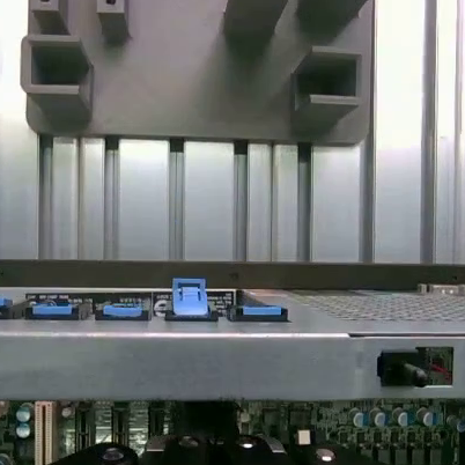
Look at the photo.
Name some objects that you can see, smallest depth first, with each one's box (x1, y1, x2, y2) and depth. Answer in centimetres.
1. blue plastic latch: [31, 304, 73, 317]; 13.1 cm
2. blue plastic latch: [103, 304, 143, 318]; 13.5 cm
3. blue plastic latch: [242, 305, 282, 316]; 13.5 cm
4. blue plastic latch: [172, 279, 209, 316]; 14.9 cm

